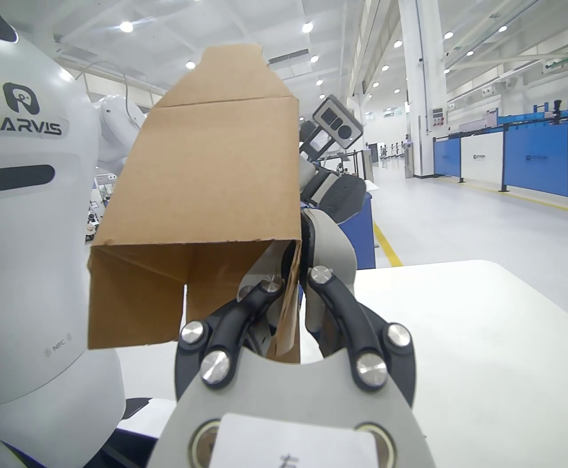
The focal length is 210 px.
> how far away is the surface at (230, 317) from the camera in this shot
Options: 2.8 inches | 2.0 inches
2.8 inches
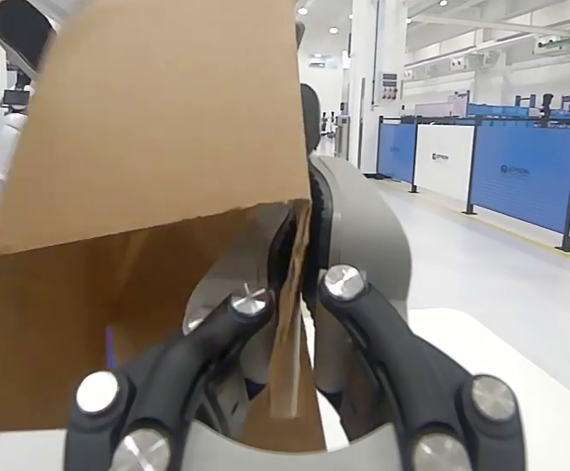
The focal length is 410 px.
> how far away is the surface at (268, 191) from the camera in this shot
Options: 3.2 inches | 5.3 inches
3.2 inches
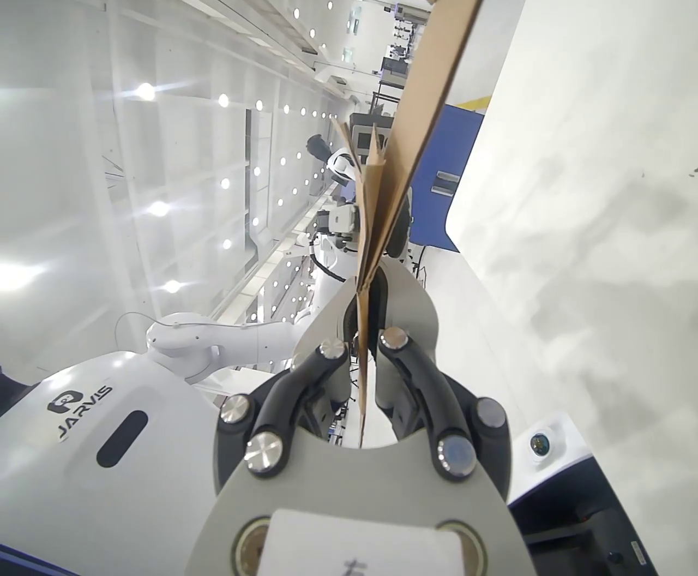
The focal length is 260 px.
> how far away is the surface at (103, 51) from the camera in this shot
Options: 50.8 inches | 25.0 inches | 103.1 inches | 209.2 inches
103.1 inches
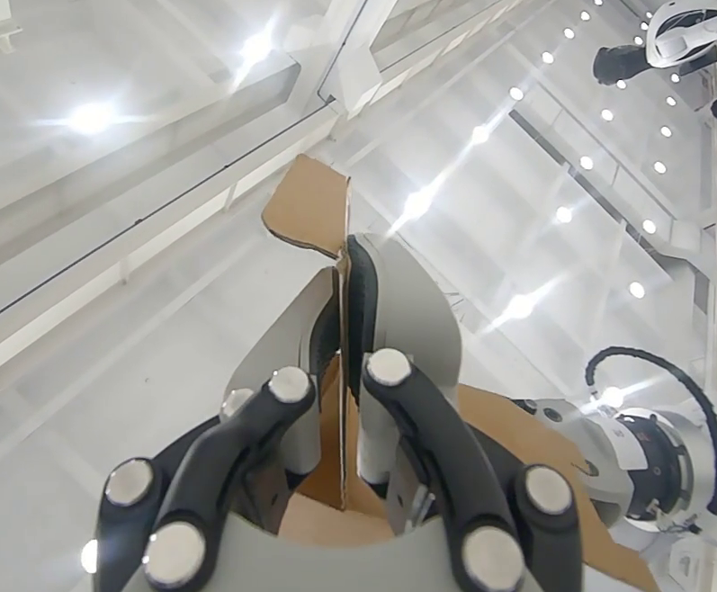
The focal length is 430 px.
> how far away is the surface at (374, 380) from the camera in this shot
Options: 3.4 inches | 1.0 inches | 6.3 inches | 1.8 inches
3.4 inches
